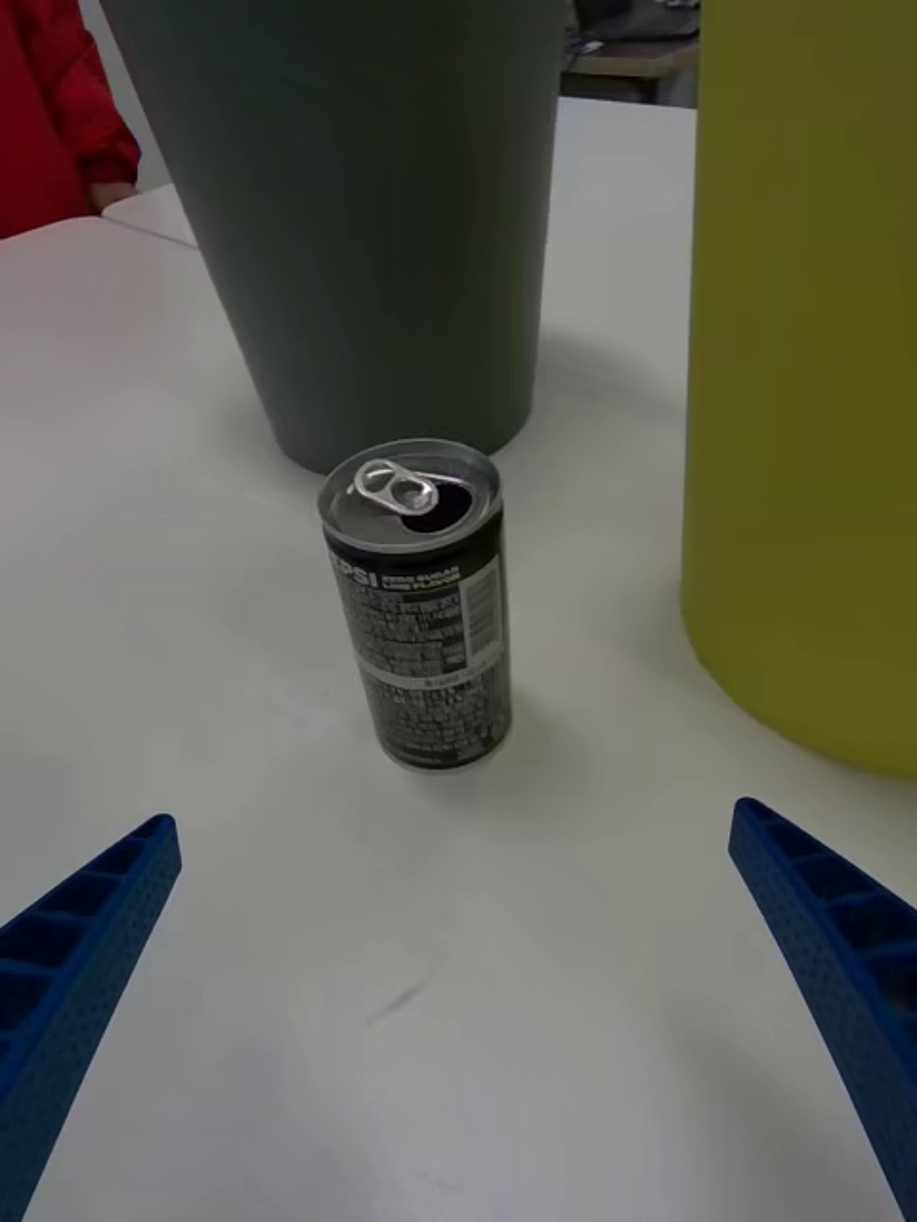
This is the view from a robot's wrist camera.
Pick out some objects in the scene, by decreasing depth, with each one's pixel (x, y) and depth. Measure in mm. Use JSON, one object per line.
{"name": "dark gray bucket", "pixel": [363, 186], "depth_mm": 288}
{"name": "yellow bucket", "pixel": [799, 577], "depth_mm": 218}
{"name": "black soda can", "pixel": [413, 527], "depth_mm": 202}

